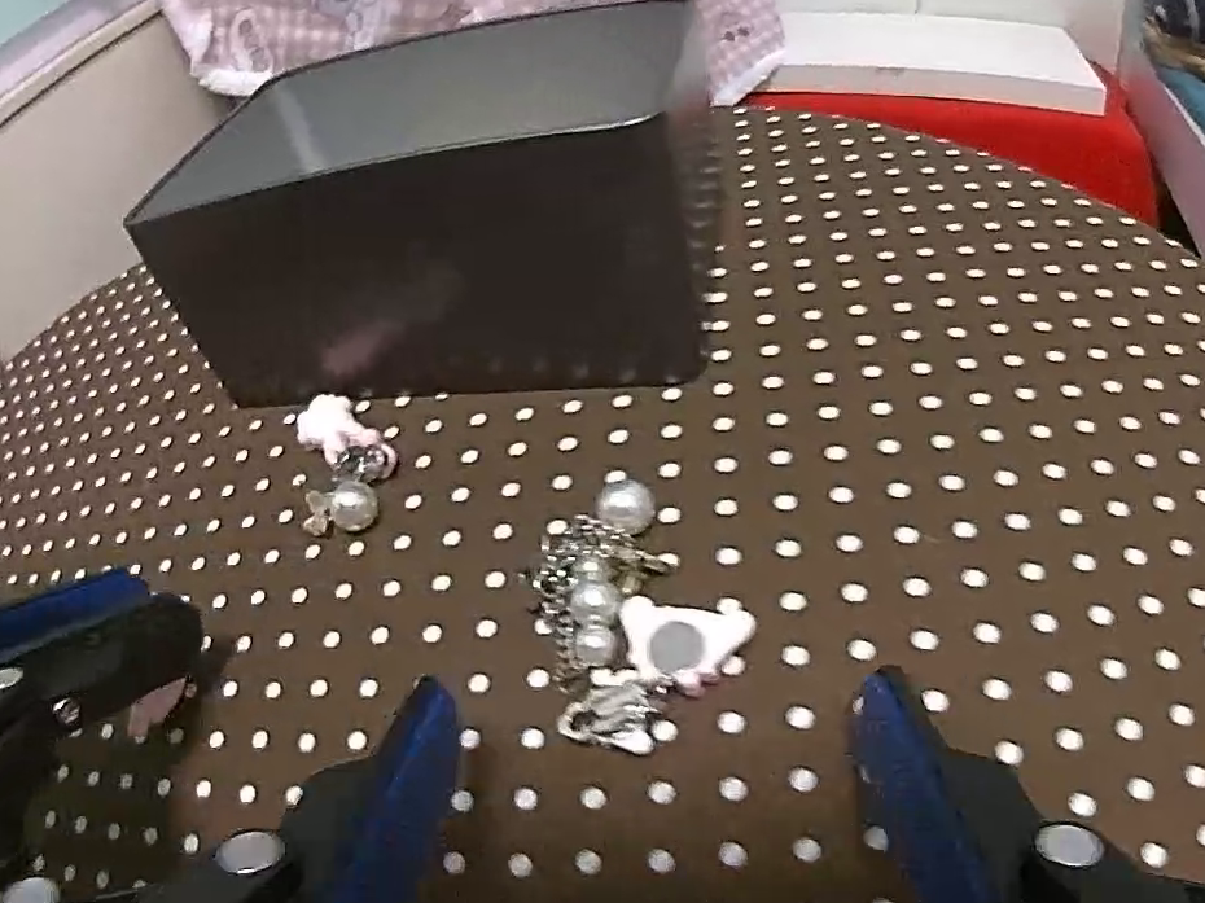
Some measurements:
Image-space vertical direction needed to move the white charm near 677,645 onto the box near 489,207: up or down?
Up.
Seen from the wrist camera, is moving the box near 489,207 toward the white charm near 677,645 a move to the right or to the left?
Right.
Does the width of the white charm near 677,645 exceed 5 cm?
No.
